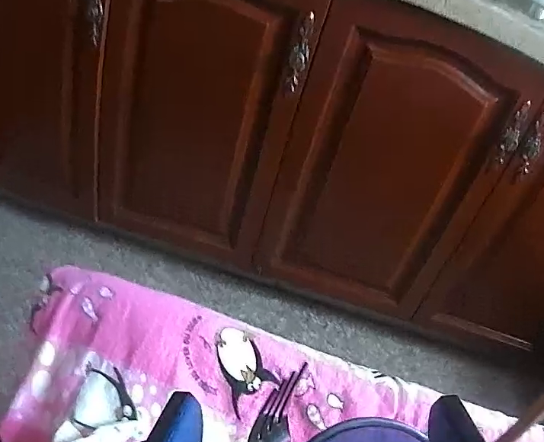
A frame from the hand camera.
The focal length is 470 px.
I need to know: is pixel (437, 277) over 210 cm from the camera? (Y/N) N
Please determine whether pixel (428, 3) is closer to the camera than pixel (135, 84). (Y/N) Y
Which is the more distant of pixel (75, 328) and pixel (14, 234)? It's pixel (14, 234).
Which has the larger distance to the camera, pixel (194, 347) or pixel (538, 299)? It would be pixel (538, 299).
